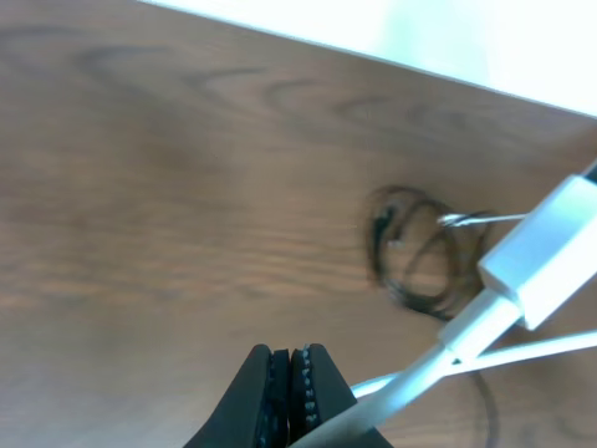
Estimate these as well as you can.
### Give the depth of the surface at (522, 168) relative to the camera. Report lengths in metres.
0.699

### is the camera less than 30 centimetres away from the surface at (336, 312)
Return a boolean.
false

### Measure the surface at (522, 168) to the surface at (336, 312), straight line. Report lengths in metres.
0.465

